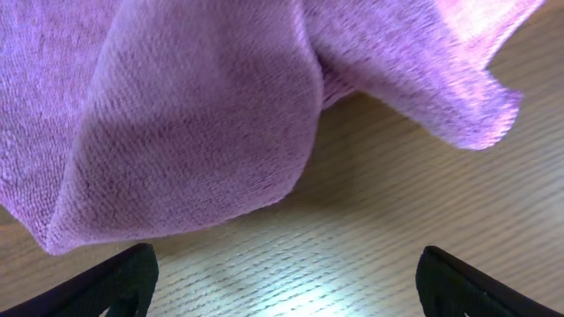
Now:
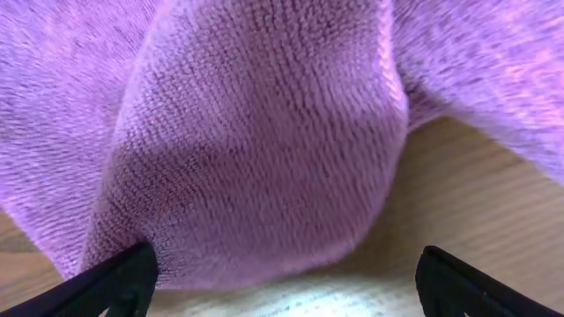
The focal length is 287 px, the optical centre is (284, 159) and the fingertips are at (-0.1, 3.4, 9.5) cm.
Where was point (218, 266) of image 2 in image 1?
[183, 221]
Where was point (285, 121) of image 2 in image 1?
[229, 87]
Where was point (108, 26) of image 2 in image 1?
[72, 22]
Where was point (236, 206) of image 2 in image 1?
[193, 170]
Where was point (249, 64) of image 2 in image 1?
[198, 44]
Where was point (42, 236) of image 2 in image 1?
[19, 204]
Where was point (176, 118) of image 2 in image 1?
[136, 91]
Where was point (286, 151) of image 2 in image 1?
[232, 113]
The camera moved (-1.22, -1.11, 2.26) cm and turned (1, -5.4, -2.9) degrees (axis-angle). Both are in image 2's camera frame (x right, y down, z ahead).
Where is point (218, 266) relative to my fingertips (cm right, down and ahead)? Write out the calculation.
Match in image 1: (183, 221)
Lens distortion: small
Corrected for the turn = (183, 221) rotated by (-1, 5.4, 2.9) degrees = (209, 220)
Disparity in y = 220 − 266 = -46 px
Pixels from centre = 220 − 159 = 61 px
Depth = (focal length × move down − pixels from centre × move ahead) ÷ disparity = (287 × (-1.11) − 61 × 2.26) ÷ (-46) = (-318.57 − 137.86) ÷ (-46) = -456.43 ÷ (-46) = 9.9 cm
Right of the camera = (x − centre x) × depth ÷ focal length = (218 − 284) × 9.9 ÷ 287 = -2.3 cm
Down from the camera = (y − centre y) × depth ÷ focal length = (266 − 159) × 9.9 ÷ 287 = 3.7 cm
Offset = (right, down, depth) − fingertips = (-2.3, 3.7, 9.9) − (-0.1, 3.4, 9.5) = (-2.2, 0.3, 0.4) cm
Between the fingers? maybe
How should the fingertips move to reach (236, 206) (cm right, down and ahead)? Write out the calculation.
Match in image 1: (193, 170)
Lens distortion: small
Corrected for the turn = (193, 170) rotated by (-1, 5.4, 2.9) degrees = (221, 171)
Disparity in y = 171 − 206 = -35 px
Pixels from centre = 171 − 159 = 12 px
Depth = (focal length × move down − pixels from centre × move ahead) ÷ disparity = (287 × (-1.11) − 12 × 2.26) ÷ (-35) = (-318.57 − 27.12) ÷ (-35) = -345.69 ÷ (-35) = 9.9 cm
Right of the camera = (x − centre x) × depth ÷ focal length = (236 − 284) × 9.9 ÷ 287 = -1.7 cm
Down from the camera = (y − centre y) × depth ÷ focal length = (206 − 159) × 9.9 ÷ 287 = 1.6 cm
Offset = (right, down, depth) − fingertips = (-1.7, 1.6, 9.9) − (-0.1, 3.4, 9.5) = (-1.6, -1.8, 0.4) cm
Between the fingers? maybe
